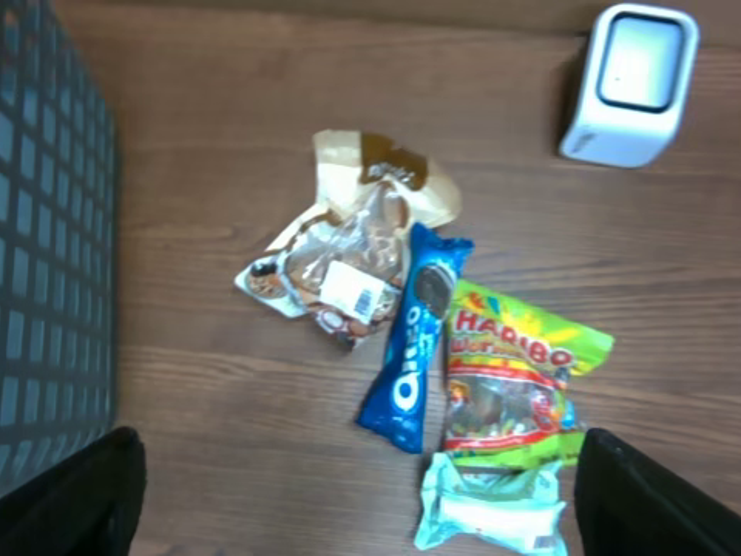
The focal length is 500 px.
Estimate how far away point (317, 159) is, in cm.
48.2
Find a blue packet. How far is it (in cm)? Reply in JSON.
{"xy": [391, 416], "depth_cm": 41.4}
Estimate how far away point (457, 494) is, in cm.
39.1
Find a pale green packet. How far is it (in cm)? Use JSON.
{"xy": [497, 507], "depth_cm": 38.5}
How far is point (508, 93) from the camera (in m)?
0.531
